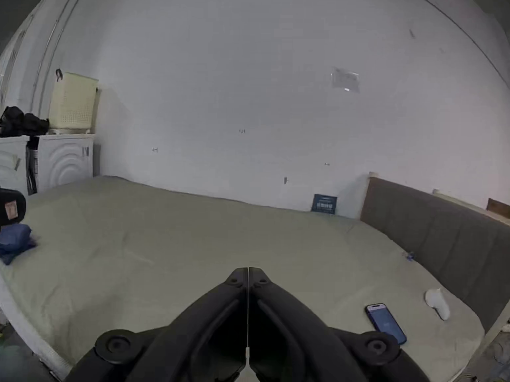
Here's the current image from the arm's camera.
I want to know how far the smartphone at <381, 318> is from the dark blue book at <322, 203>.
99.5 centimeters
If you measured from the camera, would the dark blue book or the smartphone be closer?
the smartphone
